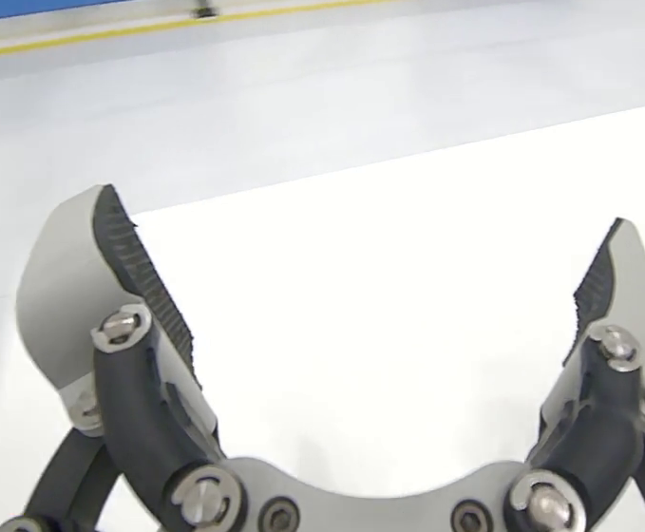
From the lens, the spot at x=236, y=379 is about thirteen inches away.
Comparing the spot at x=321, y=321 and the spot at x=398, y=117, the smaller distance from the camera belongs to the spot at x=321, y=321.
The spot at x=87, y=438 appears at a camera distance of four inches.
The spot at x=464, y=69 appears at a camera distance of seventy-seven inches.
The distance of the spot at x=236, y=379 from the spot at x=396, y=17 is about one hundred inches.
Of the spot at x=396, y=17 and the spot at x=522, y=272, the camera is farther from the spot at x=396, y=17.
